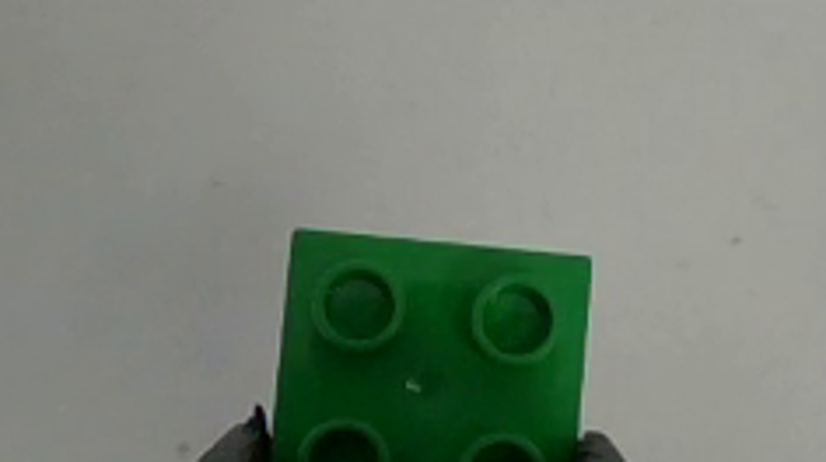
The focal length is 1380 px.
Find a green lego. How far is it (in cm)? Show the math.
Position in the image: (428, 355)
Opposite edges: (277, 380), (580, 407)
Apparent size = √((580 - 277)² + (407 - 380)²) = 304 px
Real size ≈ 3.1 cm
Distance from the camera = focal length · real size / apparent size = 1380 · 3.1 / 304 = 14.1 cm
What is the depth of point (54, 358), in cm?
31.3
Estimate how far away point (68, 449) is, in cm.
31.5
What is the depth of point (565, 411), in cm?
14.2
